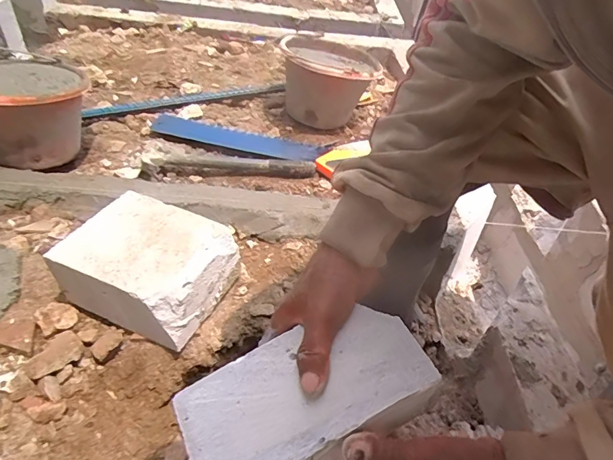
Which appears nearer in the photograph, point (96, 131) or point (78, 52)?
point (96, 131)

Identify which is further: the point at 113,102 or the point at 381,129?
the point at 113,102

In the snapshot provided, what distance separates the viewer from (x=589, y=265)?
0.885m

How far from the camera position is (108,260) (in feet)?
1.887

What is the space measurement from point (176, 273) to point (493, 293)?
0.974m

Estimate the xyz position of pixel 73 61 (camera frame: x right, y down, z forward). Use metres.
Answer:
(-0.671, -0.485, 1.244)

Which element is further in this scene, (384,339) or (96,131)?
(96,131)

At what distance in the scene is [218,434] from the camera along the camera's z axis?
0.334 m

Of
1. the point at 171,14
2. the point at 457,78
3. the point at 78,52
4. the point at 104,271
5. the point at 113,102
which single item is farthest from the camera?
the point at 171,14

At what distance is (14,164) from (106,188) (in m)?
0.197

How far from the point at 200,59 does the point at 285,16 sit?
0.636 meters

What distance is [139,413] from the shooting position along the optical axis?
59.3 centimetres

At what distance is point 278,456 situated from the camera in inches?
12.30

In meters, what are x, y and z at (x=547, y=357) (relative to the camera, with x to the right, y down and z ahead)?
(0.347, 0.184, 0.612)

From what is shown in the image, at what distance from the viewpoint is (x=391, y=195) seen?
367 millimetres

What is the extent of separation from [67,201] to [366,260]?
25.74 inches

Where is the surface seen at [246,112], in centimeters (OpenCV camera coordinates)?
(-15.8, -30.9, 112.4)

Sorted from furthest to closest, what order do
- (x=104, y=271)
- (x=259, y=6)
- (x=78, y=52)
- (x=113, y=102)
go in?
(x=259, y=6), (x=78, y=52), (x=113, y=102), (x=104, y=271)

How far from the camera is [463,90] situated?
0.351m

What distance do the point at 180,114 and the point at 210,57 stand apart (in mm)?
429

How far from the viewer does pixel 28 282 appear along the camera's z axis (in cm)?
67.1

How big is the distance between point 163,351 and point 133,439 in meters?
0.119

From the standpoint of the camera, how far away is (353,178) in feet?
1.225
